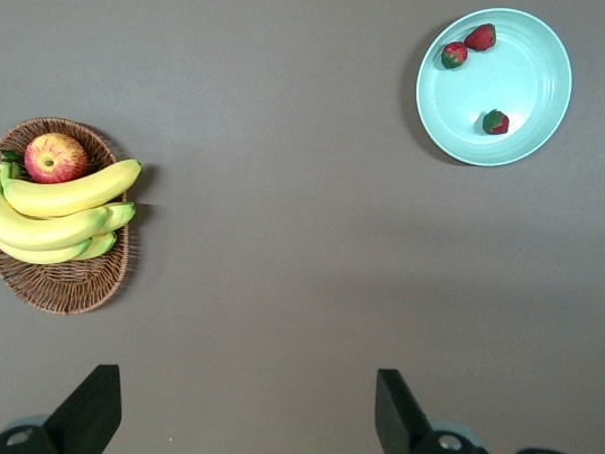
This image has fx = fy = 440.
### If you put the plate seen at (521, 78) next to the apple on a table, which would be longer?
the plate

### From the camera's view, compared with the apple, is the small red strawberry seen at (483, 37) right or left?
right

### Which direction, right or left, gets the wicker basket seen at (69, 288) over to the plate seen at (521, 78)?
right

